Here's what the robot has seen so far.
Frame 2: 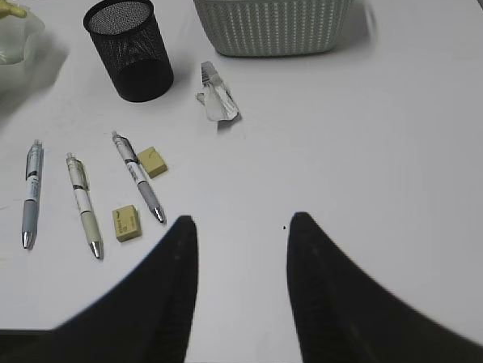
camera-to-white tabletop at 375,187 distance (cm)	37.7
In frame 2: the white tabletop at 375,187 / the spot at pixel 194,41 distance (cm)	33.1
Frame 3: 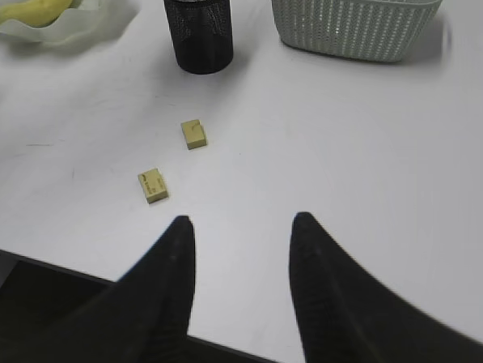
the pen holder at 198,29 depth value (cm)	44.9
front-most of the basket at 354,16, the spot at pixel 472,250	spot at pixel 472,250
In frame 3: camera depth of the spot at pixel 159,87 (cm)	48.4
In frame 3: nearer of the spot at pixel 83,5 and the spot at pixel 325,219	spot at pixel 325,219
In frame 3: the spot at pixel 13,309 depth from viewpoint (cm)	108.0
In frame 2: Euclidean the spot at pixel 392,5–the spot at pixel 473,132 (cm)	24.3
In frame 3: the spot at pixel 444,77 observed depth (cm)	46.7
